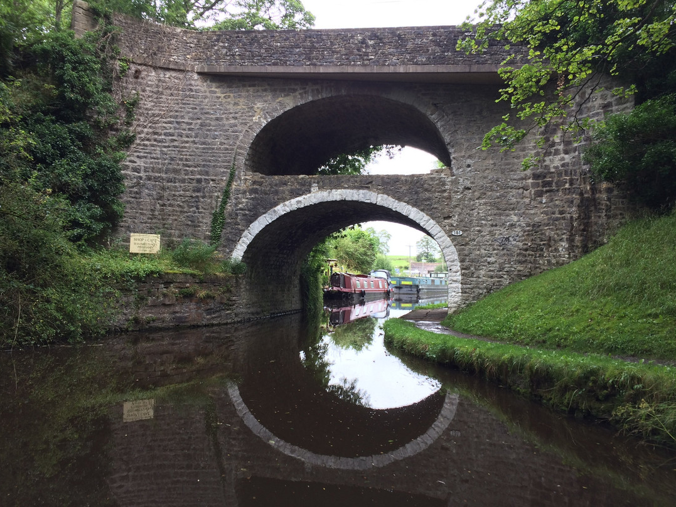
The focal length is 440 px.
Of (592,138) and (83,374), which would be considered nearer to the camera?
(83,374)

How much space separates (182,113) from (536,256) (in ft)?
30.8

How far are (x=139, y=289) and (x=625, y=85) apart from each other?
1116cm

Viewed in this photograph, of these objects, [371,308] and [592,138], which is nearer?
[592,138]

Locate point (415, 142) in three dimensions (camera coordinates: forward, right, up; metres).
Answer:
(13.98, 2.47, 3.53)

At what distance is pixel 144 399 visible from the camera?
4432mm

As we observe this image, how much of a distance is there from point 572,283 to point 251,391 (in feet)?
19.0

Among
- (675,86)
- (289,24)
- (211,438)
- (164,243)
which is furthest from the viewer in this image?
(289,24)

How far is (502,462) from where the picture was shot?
3251 mm

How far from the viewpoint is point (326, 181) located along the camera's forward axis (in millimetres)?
10929

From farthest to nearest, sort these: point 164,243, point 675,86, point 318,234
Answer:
1. point 318,234
2. point 164,243
3. point 675,86

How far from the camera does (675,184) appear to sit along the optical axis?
26.8ft

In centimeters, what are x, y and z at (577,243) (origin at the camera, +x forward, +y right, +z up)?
(956, 518, 21)

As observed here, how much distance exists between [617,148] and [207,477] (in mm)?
9019

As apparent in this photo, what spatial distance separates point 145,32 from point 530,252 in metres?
11.0

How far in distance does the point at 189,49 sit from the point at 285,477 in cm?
1161

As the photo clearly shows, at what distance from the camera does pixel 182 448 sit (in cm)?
331

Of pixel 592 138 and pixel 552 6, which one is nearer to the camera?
pixel 552 6

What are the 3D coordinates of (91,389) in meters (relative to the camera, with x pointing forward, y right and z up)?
(4.59, -2.57, -1.42)

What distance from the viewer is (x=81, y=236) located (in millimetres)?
9909

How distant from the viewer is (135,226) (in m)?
11.0

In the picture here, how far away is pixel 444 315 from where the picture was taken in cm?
1279

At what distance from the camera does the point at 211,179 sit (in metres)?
11.3
